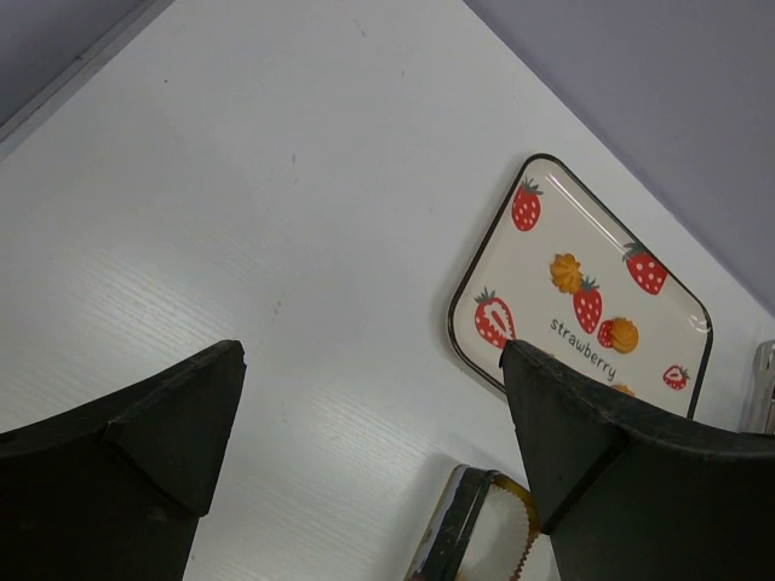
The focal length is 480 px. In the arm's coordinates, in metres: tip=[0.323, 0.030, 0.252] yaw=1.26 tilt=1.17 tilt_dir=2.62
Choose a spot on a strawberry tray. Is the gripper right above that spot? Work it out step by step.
Strawberry tray: at (561, 279)
Where the gripper would land: (243, 383)
Gap right in the picture ~ 0.330 m
Gap up in the picture ~ 0.118 m
Picture right, in the arm's axes = (cos(yaw), sin(yaw)) = (cos(1.26), sin(1.26)) = (0.306, 0.952)
Picture up, in the arm's axes = (-sin(yaw), cos(yaw)) = (-0.952, 0.306)
Move = gap right * picture right + gap up * picture up = 0.330 * (0.306, 0.952) + 0.118 * (-0.952, 0.306) = (-0.011, 0.350) m
New position = tip + move = (0.323, 0.030) + (-0.011, 0.350) = (0.312, 0.380) m
Length of the move = sqrt((-0.011)**2 + 0.350**2) = 0.350 m
Lined up (within 0.02 m)? 0.350 >= 0.02, so no
